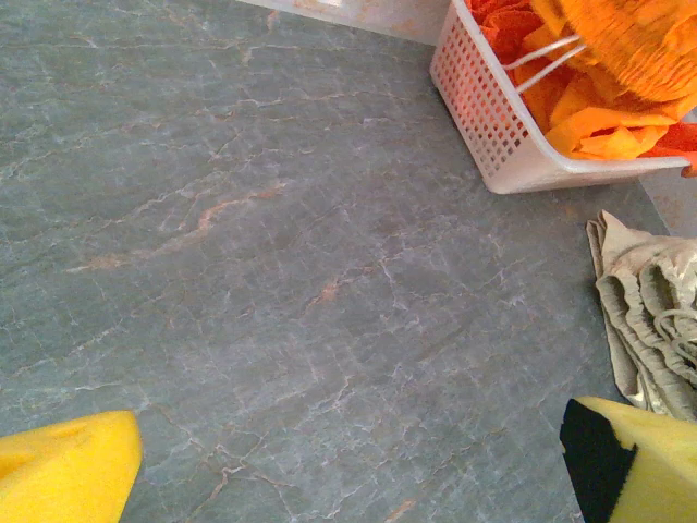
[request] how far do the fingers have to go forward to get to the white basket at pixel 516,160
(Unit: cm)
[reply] Roughly 36.4 centimeters.
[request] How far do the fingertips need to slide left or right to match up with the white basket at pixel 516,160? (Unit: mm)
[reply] Right 167 millimeters.
